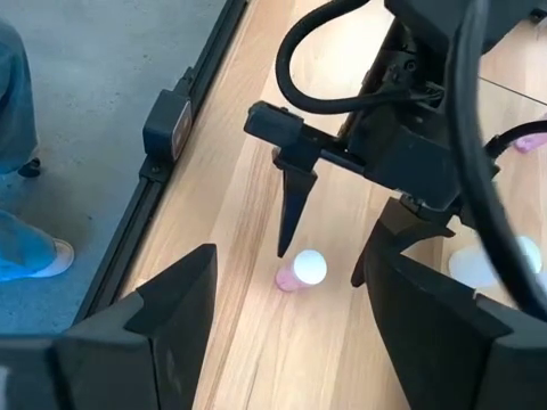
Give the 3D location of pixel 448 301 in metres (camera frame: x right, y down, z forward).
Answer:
(0.034, 0.019, 0.075)

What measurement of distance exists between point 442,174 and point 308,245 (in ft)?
0.570

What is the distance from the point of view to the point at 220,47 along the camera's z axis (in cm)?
40.9

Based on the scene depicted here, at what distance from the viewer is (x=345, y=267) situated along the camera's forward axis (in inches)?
13.93

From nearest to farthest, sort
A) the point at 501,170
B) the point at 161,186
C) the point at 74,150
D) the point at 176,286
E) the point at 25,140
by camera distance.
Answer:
the point at 176,286 → the point at 161,186 → the point at 501,170 → the point at 25,140 → the point at 74,150

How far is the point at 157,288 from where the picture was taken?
0.253 feet

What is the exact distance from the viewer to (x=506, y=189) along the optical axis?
385mm

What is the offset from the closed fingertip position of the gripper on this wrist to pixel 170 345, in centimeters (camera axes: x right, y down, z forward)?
(-2.3, 0.8, -4.0)

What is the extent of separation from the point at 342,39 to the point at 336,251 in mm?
272

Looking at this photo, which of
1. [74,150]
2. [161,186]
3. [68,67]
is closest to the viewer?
[161,186]

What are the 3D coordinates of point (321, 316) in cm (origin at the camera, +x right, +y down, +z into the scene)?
(4.2, 9.8, 33.0)

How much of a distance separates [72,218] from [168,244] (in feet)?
2.846

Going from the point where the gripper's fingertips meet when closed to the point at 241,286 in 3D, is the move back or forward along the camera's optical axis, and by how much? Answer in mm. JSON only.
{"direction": "forward", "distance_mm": 212}

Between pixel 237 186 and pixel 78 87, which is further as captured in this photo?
pixel 78 87

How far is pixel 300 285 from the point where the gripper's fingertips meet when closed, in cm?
19.1

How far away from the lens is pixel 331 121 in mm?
412

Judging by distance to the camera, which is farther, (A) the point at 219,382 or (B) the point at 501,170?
(B) the point at 501,170

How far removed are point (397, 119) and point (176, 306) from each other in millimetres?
162

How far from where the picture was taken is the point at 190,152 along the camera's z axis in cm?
35.7

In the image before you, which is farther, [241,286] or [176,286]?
[241,286]

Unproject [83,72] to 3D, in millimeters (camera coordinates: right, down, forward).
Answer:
(-638, -447, 1207)

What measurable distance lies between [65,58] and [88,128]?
0.284 meters

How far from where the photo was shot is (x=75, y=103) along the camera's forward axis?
1.161m

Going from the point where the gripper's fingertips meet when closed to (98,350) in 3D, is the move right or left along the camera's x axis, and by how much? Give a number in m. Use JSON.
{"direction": "left", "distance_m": 0.025}

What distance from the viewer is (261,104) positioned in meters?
0.224

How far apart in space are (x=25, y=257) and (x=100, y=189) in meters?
0.332

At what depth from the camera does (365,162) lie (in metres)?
0.224
